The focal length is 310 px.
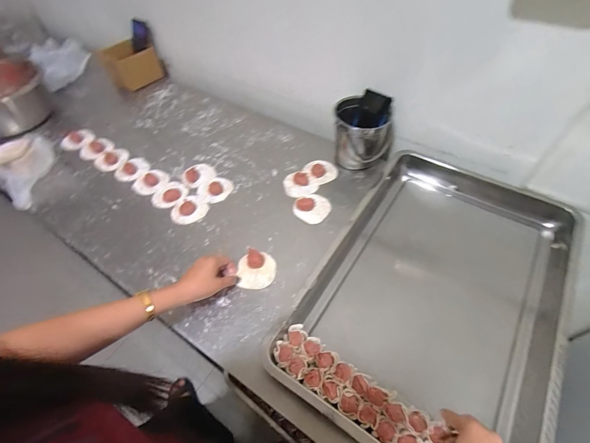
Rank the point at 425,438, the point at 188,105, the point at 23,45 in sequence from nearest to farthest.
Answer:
the point at 425,438
the point at 188,105
the point at 23,45

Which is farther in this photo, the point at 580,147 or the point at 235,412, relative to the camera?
the point at 235,412

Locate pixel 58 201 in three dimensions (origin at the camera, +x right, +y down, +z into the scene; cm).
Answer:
(-58.0, -5.0, 75.1)

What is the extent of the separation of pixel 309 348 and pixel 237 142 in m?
0.592

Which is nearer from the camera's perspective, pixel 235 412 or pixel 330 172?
pixel 330 172

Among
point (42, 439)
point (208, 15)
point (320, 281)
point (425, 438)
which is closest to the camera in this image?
point (42, 439)

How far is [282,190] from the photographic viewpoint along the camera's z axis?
29.06 inches

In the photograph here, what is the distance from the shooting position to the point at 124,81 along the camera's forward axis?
103.0cm

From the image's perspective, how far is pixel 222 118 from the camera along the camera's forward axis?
36.81 inches

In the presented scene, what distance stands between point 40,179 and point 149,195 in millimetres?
302

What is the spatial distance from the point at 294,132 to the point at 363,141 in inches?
9.85

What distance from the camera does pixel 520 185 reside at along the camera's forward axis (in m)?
0.666

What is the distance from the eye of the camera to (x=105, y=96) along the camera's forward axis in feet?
3.444

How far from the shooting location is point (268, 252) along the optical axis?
2.104ft

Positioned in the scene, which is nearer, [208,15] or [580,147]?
[580,147]

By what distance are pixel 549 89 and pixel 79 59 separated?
136.1 cm

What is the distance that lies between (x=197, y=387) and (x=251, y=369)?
84.4 centimetres

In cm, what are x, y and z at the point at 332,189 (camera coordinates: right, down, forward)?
(9.2, -7.8, 74.6)

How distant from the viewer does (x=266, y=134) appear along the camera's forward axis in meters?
0.876

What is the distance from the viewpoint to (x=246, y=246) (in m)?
0.647

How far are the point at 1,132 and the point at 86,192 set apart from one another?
0.494m

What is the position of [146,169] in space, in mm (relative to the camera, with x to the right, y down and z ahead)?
(-390, -136, 804)

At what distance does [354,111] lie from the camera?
76.0 cm
